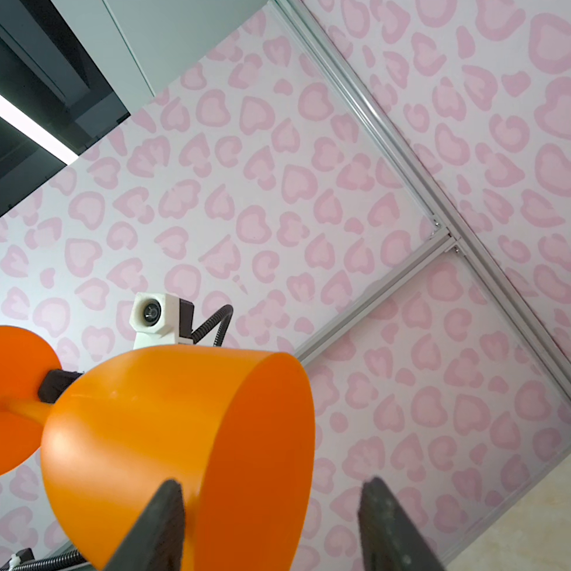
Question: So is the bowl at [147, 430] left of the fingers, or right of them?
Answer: left

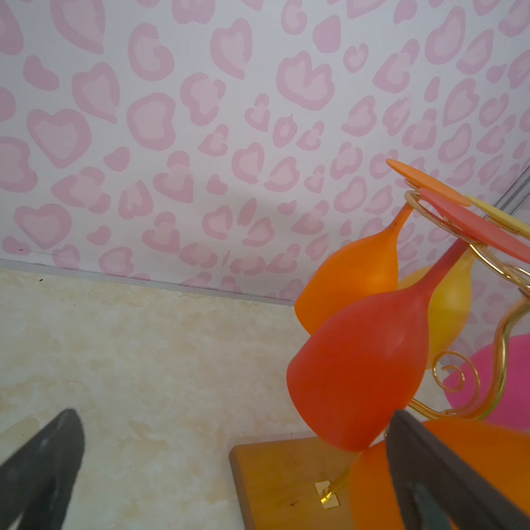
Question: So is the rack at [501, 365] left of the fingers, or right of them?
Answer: right

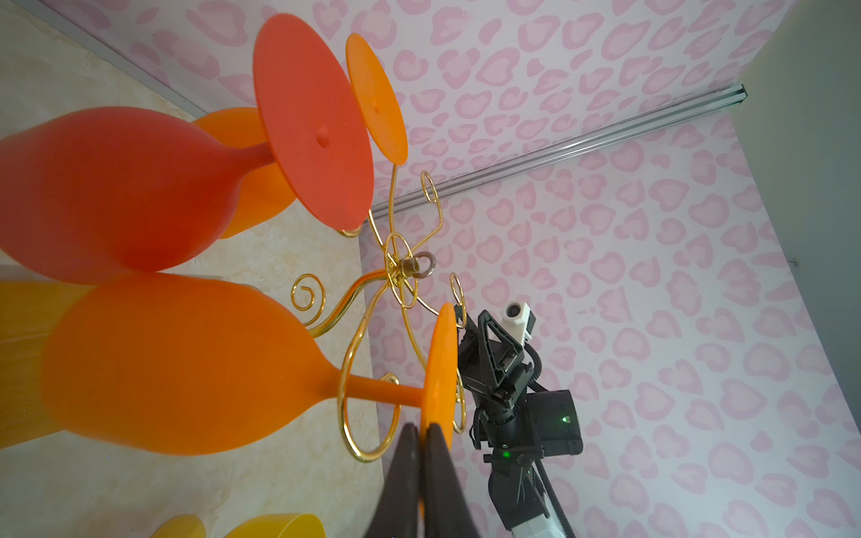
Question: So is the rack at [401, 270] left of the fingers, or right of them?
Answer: left

